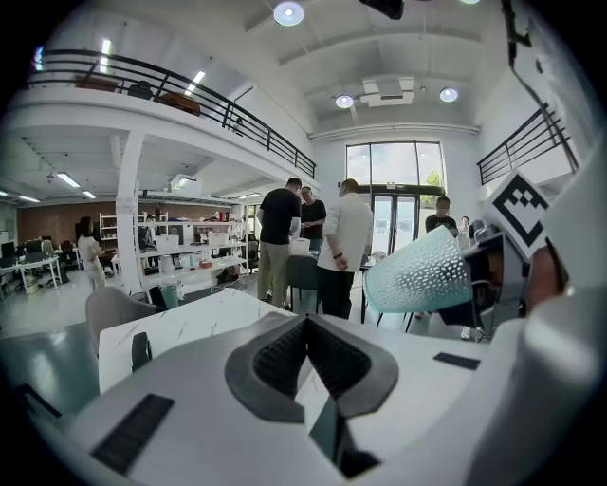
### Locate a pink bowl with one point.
I can't tell, because I don't see any pink bowl.

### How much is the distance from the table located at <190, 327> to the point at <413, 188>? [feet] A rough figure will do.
20 ft

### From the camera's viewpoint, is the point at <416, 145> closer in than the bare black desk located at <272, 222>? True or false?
The camera can't see the bare black desk from here.

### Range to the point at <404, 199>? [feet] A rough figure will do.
14 ft

